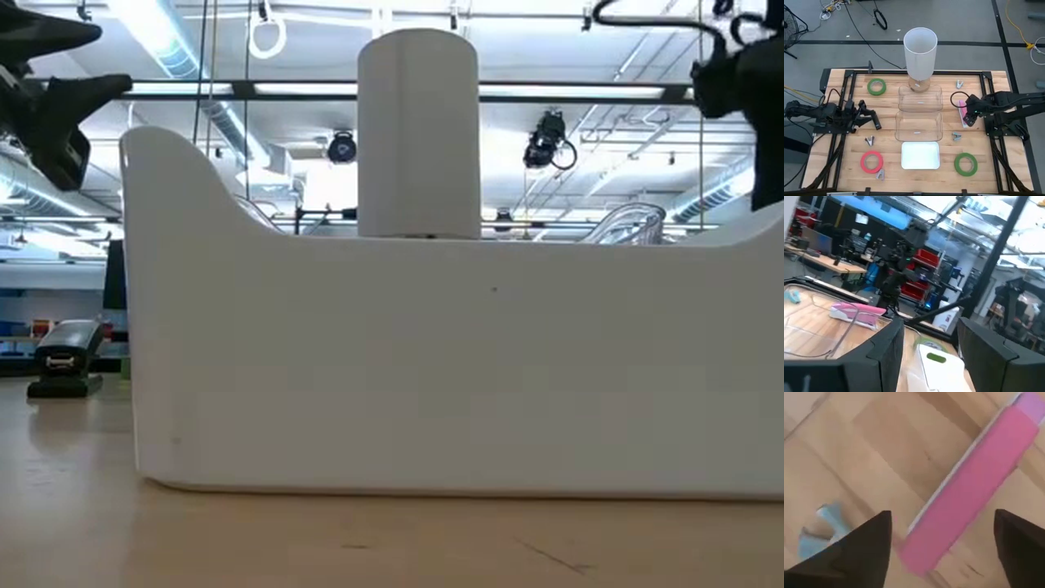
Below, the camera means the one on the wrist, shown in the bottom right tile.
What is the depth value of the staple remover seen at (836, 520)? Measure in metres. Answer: From the viewpoint of this photo, the staple remover seen at (836, 520) is 0.250 m away.
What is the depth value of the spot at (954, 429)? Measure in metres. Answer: From the viewpoint of this photo, the spot at (954, 429) is 0.237 m away.
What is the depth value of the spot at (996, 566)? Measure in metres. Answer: From the viewpoint of this photo, the spot at (996, 566) is 0.247 m away.
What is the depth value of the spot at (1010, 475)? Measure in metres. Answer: From the viewpoint of this photo, the spot at (1010, 475) is 0.236 m away.
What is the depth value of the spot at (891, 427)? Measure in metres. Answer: From the viewpoint of this photo, the spot at (891, 427) is 0.242 m away.
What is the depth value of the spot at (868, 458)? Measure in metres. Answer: From the viewpoint of this photo, the spot at (868, 458) is 0.245 m away.
